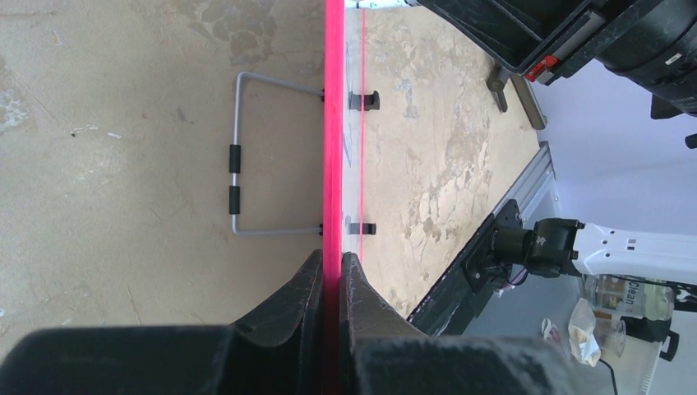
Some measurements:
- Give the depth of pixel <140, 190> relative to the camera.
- 28.4 centimetres
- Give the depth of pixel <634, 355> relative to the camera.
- 111.7 centimetres
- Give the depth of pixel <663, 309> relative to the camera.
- 94.7 centimetres
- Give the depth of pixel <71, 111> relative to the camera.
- 25.4 centimetres
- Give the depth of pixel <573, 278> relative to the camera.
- 89.8 centimetres
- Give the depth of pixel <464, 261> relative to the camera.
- 58.3 centimetres
